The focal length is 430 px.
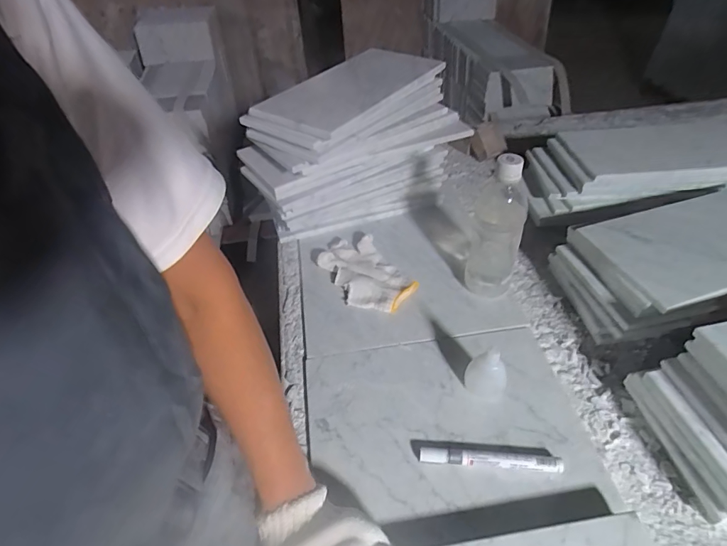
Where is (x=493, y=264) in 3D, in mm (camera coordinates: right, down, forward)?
(182, -11, 601)

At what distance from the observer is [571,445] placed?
0.465 meters

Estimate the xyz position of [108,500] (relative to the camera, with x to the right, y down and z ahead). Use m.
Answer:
(-0.107, 0.096, 0.180)

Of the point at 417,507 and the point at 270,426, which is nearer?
the point at 270,426

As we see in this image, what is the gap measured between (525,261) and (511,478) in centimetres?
35.6

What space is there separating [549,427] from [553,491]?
68mm

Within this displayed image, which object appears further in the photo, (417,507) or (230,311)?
(417,507)

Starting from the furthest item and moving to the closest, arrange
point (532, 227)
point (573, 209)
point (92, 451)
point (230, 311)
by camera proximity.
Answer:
point (532, 227), point (573, 209), point (230, 311), point (92, 451)

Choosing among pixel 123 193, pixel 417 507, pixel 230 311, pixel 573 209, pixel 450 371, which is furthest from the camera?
pixel 573 209

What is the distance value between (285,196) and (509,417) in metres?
0.431

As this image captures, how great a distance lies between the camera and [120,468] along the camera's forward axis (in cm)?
18.6

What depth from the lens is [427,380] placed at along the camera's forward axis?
1.724 ft

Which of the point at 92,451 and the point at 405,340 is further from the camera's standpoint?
the point at 405,340

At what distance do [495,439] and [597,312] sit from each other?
0.750 feet

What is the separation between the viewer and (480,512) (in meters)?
0.414

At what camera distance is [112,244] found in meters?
0.205

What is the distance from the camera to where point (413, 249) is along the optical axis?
2.319 ft

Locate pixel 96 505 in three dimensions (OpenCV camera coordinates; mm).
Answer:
(-108, 95, 174)

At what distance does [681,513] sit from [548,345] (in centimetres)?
21.5

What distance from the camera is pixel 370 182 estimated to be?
0.724 m

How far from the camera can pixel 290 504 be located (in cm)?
36.3

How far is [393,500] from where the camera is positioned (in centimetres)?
43.0

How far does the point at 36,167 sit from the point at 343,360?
425 mm
